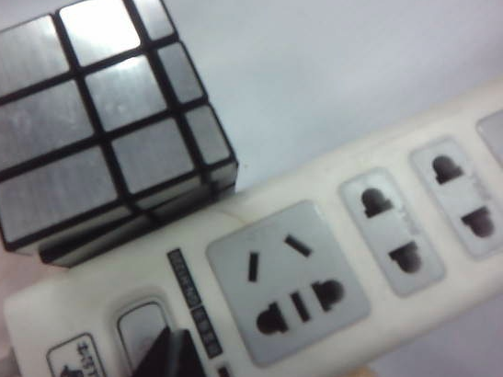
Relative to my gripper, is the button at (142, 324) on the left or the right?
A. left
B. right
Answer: A
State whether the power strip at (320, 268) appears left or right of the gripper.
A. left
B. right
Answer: B
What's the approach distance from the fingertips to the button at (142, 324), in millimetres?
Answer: 11 millimetres
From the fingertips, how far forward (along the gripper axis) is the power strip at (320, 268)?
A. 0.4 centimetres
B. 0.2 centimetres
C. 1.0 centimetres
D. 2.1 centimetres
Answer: D
